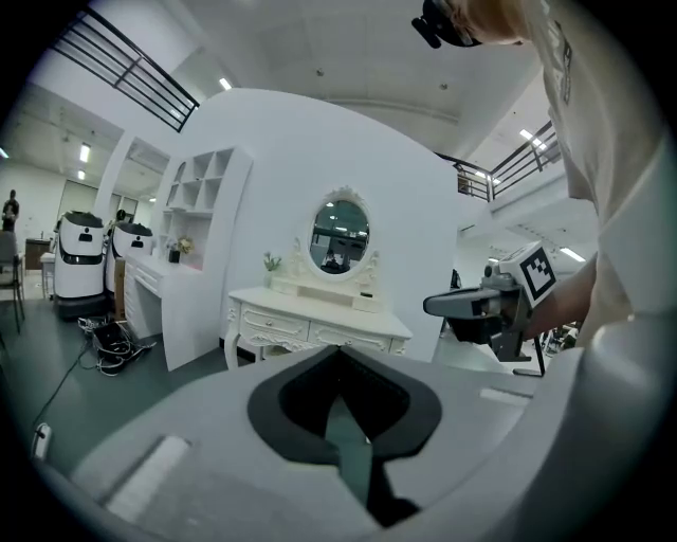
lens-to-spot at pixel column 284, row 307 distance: 81 cm
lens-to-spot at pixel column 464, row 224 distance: 287 cm
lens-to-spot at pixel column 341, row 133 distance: 122 cm
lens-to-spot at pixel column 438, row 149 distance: 274 cm
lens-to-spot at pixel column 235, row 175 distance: 120 cm
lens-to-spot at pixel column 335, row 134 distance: 123 cm
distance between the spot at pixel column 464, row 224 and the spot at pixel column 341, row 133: 319 cm
